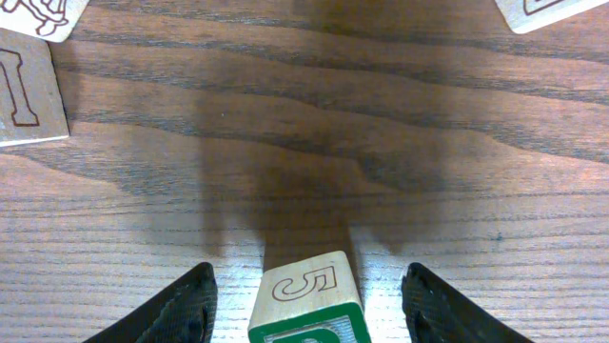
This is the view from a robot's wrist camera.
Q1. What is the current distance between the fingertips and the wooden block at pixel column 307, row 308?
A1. Something like 17 millimetres.

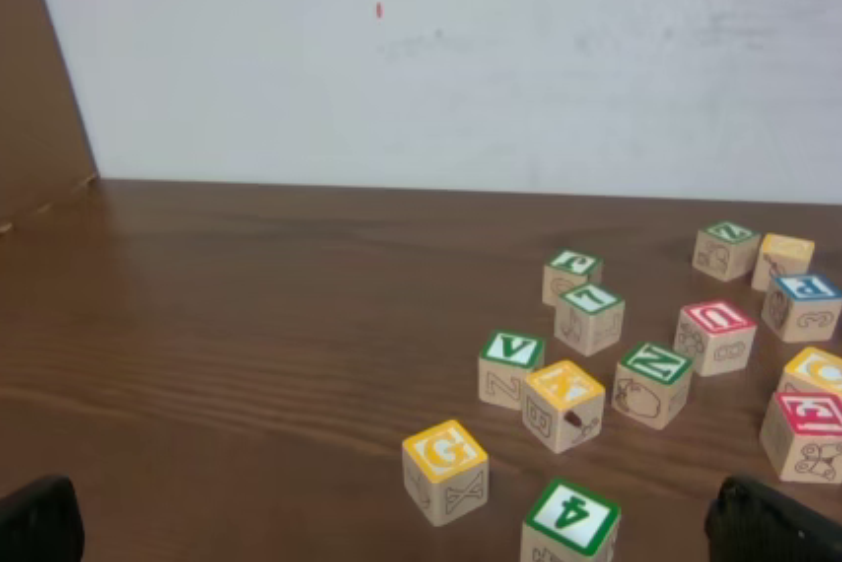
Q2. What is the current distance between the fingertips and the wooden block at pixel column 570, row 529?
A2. Something like 183 millimetres.

